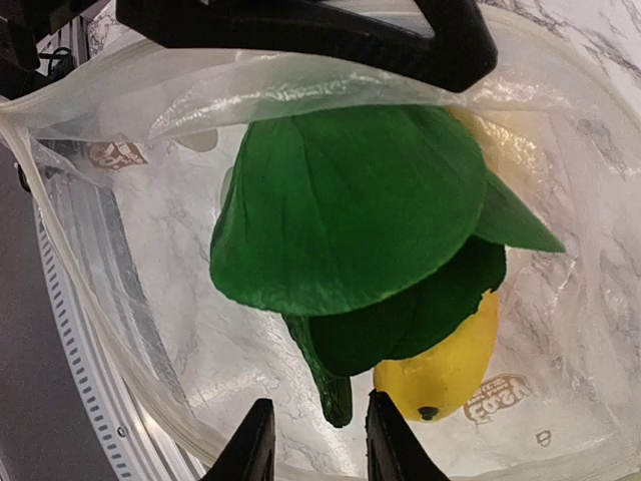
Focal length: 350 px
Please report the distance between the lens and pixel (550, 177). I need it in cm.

Approximately 19.7 cm.

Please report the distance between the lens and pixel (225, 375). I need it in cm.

Approximately 24.2 cm.

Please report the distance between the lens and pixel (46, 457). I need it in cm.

Approximately 29.4 cm.

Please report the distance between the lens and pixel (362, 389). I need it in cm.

Approximately 21.4 cm.

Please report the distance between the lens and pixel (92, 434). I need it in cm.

Approximately 27.4 cm.

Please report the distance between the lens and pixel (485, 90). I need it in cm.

Approximately 7.2 cm.

